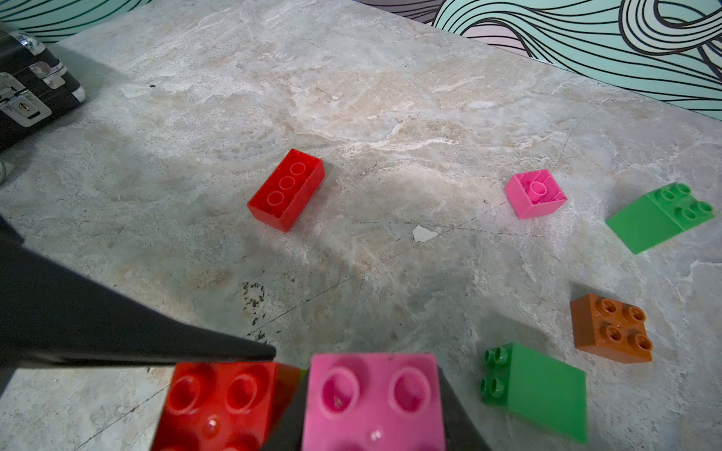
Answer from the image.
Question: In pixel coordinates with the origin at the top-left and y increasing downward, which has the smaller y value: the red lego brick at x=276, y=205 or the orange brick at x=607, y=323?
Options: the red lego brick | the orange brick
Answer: the red lego brick

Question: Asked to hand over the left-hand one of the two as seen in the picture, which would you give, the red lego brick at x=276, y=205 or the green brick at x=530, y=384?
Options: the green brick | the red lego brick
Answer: the red lego brick

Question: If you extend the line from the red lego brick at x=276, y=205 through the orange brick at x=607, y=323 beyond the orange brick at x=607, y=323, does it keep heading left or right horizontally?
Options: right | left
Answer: right

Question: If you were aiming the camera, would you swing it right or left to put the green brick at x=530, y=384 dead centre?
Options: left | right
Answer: right

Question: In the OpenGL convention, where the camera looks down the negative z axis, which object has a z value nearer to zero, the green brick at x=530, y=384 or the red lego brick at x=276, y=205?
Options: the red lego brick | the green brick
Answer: the green brick

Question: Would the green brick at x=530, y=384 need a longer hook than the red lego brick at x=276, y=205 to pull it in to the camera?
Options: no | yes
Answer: no

